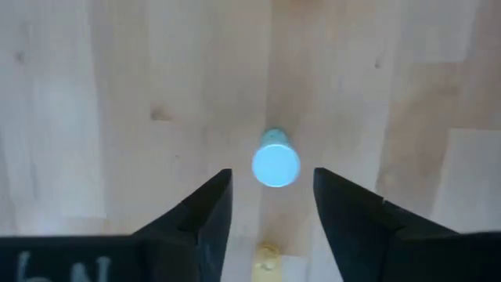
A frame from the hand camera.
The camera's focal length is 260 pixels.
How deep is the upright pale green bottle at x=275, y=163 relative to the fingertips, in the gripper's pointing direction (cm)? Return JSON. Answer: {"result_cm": 3.7}
